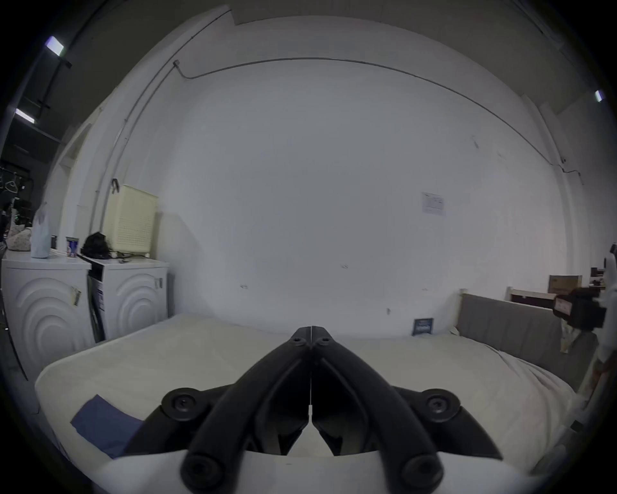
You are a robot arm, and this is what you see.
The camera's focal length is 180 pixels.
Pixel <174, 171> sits 125.6 cm from the camera.
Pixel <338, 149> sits 121.0 cm from the camera.
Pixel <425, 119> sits 120.8 cm from the camera.
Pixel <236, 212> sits 120.2 cm from the camera.
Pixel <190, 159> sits 125.7 cm from the camera.
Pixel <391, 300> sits 111.7 cm from the camera.
